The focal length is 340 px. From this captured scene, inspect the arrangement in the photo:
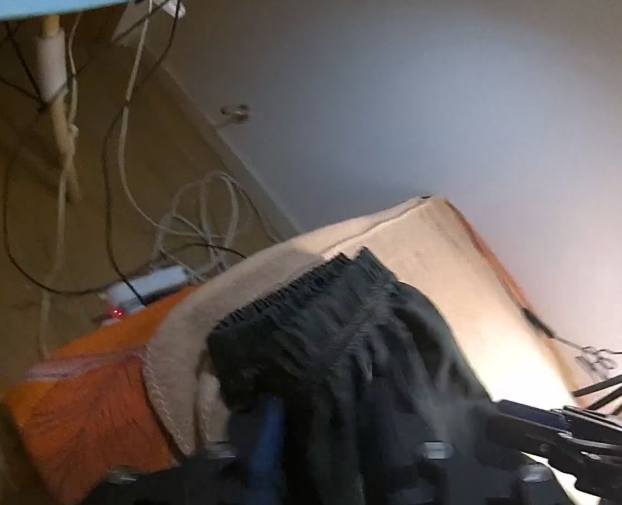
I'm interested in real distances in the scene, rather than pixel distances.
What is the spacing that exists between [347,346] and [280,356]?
0.098 ft

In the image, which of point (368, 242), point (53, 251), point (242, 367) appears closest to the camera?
point (242, 367)

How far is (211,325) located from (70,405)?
0.07 meters

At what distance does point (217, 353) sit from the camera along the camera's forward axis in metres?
0.12

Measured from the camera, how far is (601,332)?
442 millimetres

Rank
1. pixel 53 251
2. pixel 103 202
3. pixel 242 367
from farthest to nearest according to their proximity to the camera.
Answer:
pixel 103 202 > pixel 53 251 > pixel 242 367

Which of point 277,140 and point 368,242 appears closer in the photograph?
point 368,242

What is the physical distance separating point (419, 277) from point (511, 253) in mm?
383

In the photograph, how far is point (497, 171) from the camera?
514 millimetres

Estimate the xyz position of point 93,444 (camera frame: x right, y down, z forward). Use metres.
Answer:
(-0.069, 0.056, 0.075)

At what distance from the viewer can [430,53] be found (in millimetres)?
520

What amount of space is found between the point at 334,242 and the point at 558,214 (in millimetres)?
482

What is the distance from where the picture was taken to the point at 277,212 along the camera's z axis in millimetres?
790

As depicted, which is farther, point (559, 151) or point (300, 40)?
point (300, 40)

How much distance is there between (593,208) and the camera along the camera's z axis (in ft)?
1.39

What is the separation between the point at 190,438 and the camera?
9.3 centimetres

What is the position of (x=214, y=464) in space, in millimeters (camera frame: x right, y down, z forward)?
(-24, 50, 66)

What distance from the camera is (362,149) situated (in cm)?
64.7

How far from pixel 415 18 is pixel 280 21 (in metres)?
0.32

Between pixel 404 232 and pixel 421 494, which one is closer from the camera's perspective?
pixel 421 494

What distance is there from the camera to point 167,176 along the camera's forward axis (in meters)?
0.69

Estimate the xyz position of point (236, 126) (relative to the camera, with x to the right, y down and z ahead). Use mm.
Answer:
(-189, -327, 800)

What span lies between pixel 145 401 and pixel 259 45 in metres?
0.84
